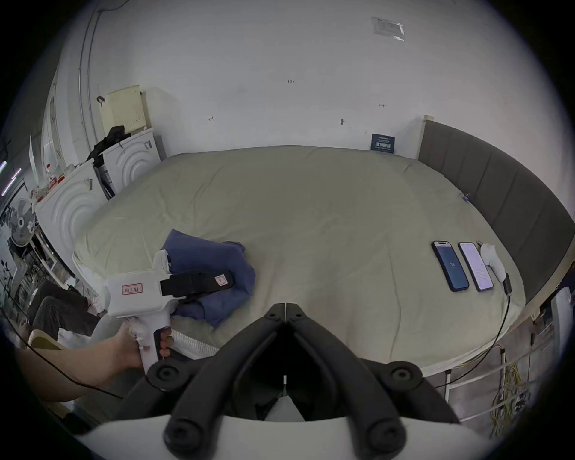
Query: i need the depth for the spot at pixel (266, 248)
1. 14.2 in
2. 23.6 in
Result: 1.
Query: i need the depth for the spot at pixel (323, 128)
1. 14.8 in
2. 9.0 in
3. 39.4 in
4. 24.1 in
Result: 3.
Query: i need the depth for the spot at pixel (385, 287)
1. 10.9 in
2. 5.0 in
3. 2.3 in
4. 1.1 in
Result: 1.
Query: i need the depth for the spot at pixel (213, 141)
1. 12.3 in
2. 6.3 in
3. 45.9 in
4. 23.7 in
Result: 3.
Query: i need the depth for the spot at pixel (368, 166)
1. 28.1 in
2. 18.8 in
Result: 1.
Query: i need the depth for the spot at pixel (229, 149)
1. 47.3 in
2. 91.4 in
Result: 1.
